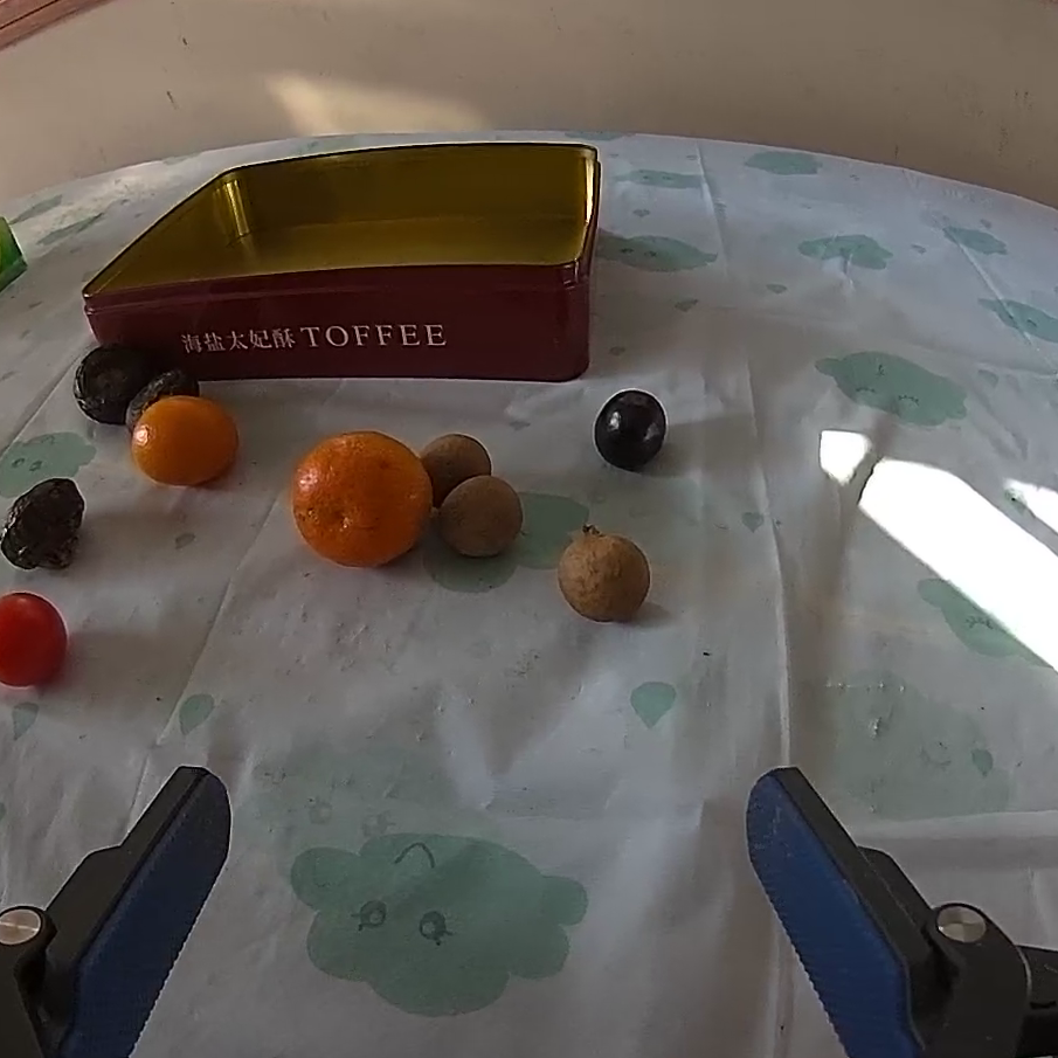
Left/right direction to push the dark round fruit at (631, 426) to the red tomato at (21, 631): left.
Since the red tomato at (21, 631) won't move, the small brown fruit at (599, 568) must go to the left in the image to meet it.
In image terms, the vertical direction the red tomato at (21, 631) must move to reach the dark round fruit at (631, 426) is up.
